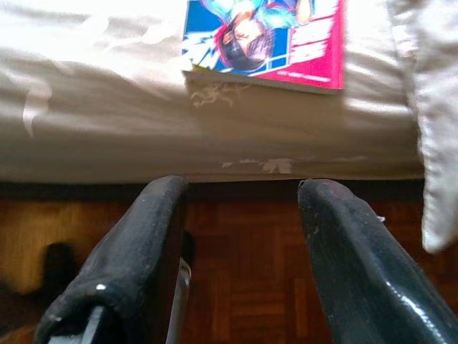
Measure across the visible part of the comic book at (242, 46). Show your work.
Actual size: about 14.1 cm
Edges: (182, 46), (341, 46)
Size in pixels = 341 - 182 = 159 px
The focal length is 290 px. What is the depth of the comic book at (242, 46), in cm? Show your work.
Depth = focal length * actual size / size in pixels = 290 * 14.1 / 159 = 25.7 cm
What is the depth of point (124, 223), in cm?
6.5
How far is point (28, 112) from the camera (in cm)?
25.3
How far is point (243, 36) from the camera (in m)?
0.249
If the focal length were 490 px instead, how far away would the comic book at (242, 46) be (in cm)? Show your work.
Depth = focal length * actual size / size in pixels = 490 * 14.1 / 159 = 43.5 cm
